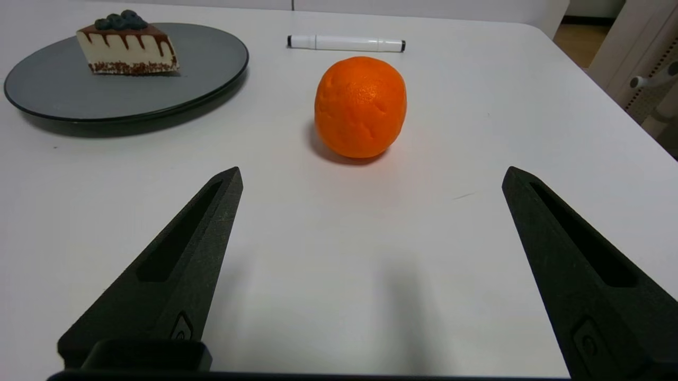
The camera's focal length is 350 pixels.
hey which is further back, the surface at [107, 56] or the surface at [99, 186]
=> surface at [107, 56]
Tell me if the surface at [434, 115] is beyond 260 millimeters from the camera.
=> Yes
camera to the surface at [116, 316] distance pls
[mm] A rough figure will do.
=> 69
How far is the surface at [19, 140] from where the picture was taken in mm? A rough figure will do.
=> 292
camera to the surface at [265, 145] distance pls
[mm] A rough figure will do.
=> 307
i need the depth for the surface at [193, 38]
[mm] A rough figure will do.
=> 425
